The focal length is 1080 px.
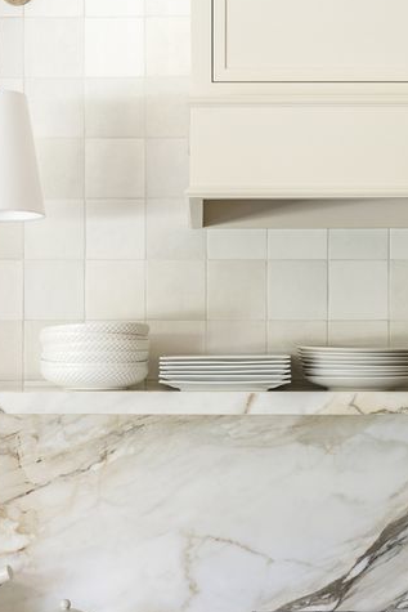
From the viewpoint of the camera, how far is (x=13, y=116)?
6.61 ft

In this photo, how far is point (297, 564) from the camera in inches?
88.5

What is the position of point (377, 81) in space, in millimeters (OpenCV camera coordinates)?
(295, -380, 1858)

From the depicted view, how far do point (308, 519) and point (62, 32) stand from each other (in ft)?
3.75

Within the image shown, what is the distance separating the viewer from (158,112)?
2287 mm

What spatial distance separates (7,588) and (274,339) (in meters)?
0.76

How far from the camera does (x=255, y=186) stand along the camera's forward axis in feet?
6.08

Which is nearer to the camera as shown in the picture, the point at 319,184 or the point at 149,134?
the point at 319,184

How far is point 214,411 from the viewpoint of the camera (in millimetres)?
1968

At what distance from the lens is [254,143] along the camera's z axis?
1.86 metres

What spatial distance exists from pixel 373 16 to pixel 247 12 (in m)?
0.21

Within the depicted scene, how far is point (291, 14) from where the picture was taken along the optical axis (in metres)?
1.86

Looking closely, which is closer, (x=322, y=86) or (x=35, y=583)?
(x=322, y=86)

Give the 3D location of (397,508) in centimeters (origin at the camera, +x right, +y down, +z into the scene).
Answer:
(40, 42, 225)

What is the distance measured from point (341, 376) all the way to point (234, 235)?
42 cm

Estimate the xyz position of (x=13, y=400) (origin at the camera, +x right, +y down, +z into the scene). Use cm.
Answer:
(-35, 17, 198)

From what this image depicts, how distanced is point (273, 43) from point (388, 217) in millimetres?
448

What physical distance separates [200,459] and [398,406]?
481mm

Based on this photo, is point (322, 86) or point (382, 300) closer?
point (322, 86)

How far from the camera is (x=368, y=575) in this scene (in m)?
2.25

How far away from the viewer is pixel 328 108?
6.09ft
